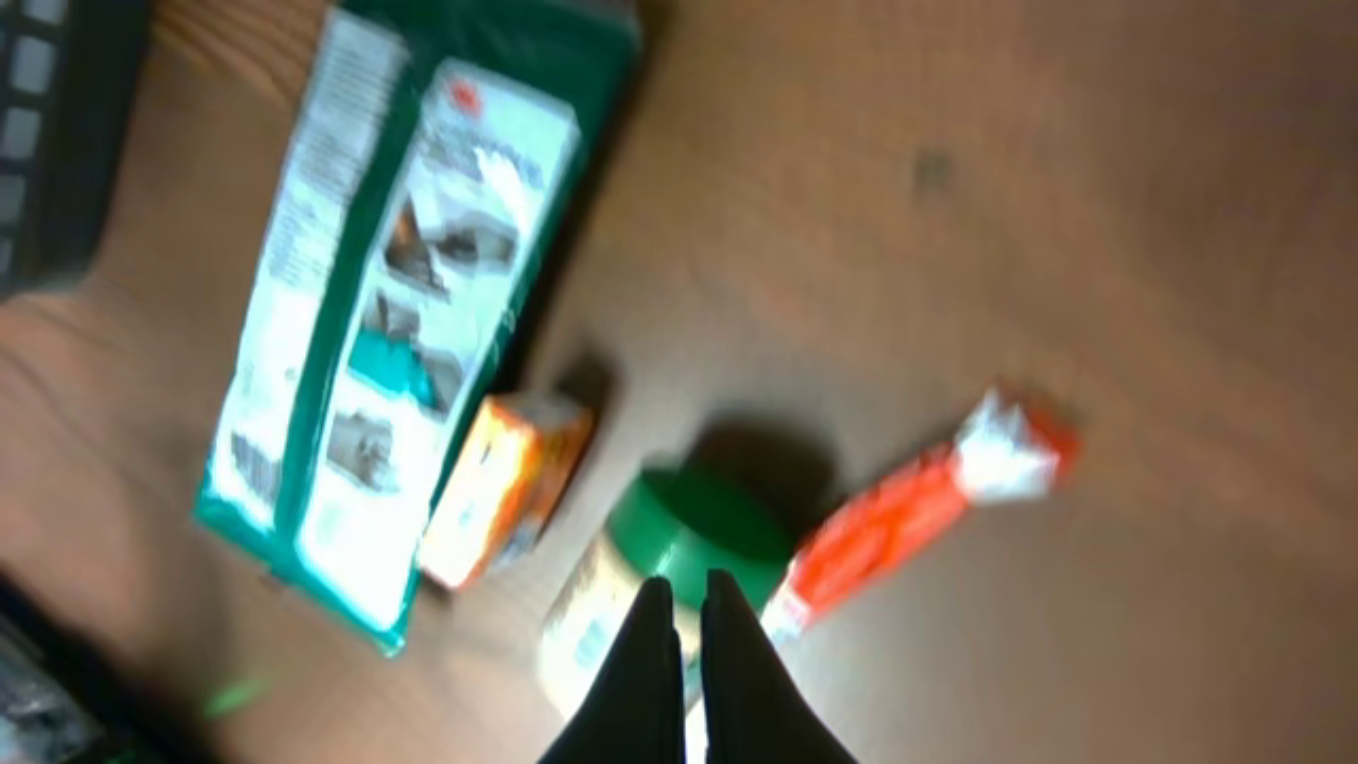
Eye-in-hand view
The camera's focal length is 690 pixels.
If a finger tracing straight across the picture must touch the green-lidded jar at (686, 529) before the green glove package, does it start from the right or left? Right
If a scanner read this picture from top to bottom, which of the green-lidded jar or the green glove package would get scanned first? The green glove package
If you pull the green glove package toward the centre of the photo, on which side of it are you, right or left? Right
